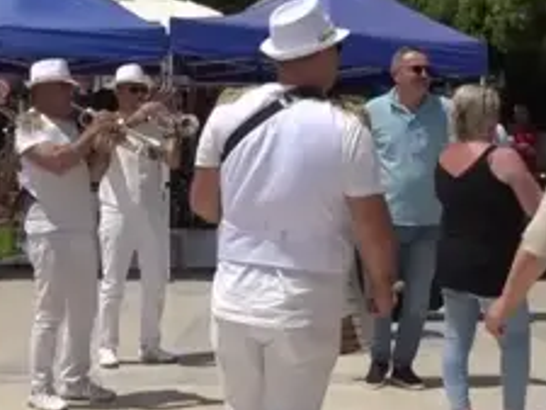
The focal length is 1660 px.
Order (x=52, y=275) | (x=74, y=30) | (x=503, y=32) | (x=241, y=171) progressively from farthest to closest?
1. (x=503, y=32)
2. (x=74, y=30)
3. (x=52, y=275)
4. (x=241, y=171)

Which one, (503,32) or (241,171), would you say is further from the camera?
(503,32)

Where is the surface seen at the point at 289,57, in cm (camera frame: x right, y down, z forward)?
(5, -46, 523)

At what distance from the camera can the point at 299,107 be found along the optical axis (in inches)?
205

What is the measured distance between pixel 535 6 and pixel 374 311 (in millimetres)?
22464

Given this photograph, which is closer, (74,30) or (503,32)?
(74,30)

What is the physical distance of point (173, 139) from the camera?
9962 mm

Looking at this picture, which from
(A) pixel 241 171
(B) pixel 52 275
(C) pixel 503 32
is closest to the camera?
(A) pixel 241 171

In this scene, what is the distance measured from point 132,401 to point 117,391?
0.34 metres

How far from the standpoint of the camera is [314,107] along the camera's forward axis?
17.1 ft

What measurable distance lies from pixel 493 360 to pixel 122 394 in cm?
256

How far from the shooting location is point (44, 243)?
823cm

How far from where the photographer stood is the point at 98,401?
29.6ft

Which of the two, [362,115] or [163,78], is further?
[163,78]

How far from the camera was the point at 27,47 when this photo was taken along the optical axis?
14422 mm

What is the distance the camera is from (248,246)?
5.21m

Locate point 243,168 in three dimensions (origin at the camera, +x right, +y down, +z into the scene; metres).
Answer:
(-0.09, -0.11, 5.19)

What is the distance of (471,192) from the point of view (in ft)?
25.2

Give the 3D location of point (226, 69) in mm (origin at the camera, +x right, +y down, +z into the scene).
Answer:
(-511, -1522, 18790)

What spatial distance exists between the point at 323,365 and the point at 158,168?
15.7 ft

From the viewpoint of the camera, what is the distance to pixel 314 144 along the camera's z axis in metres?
5.14

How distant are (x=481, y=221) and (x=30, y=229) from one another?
2.23 meters
